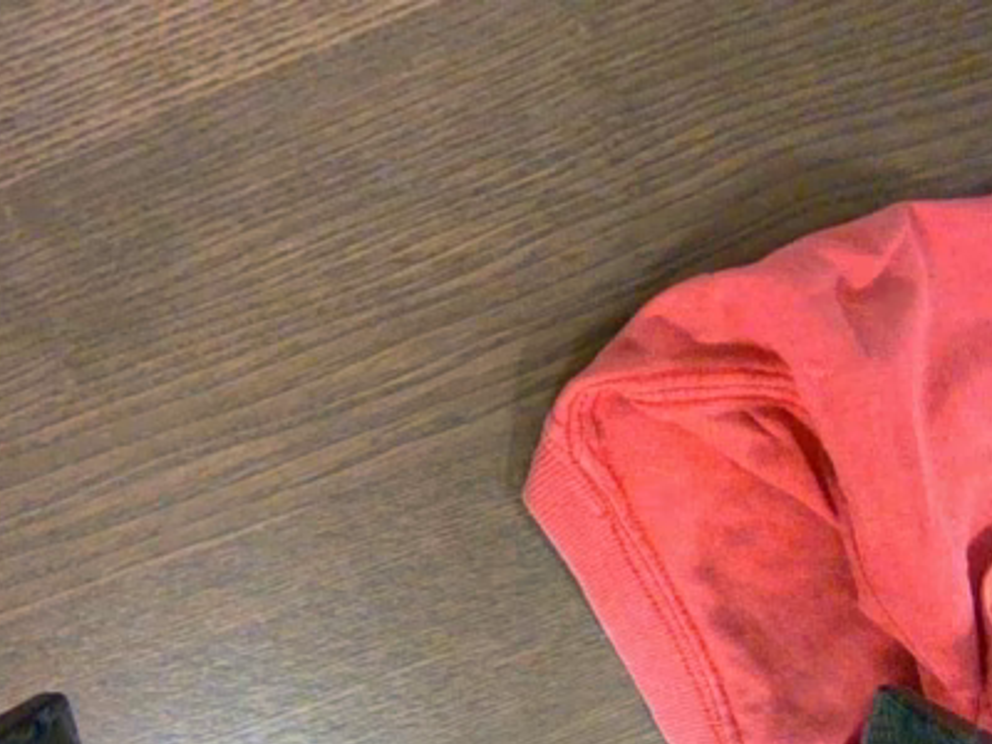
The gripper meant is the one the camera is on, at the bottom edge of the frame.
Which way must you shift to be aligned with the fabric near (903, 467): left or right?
Easy: right.

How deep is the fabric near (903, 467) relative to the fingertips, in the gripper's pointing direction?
Looks like 9.7 centimeters.

